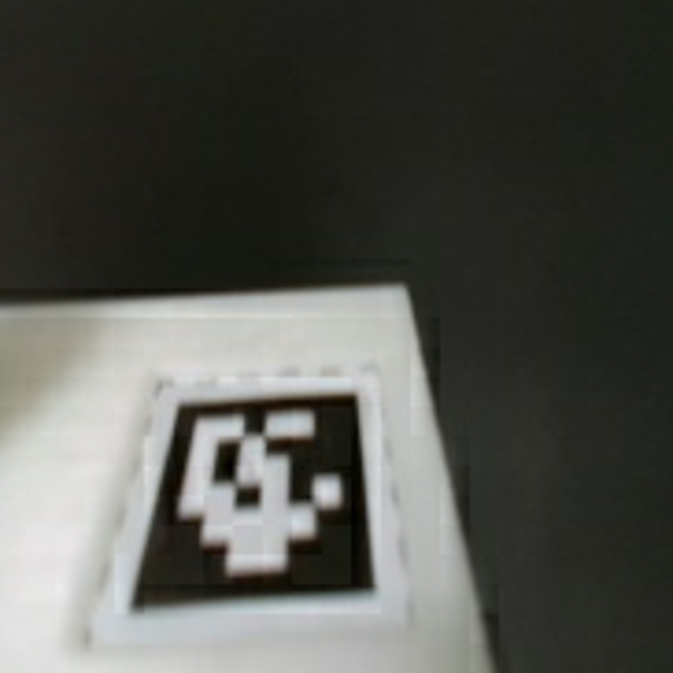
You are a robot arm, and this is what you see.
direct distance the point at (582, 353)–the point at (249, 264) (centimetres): 8.0
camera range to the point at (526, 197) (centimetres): 13.2
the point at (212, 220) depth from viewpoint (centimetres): 13.1
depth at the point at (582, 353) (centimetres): 14.0
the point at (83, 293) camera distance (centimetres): 13.3
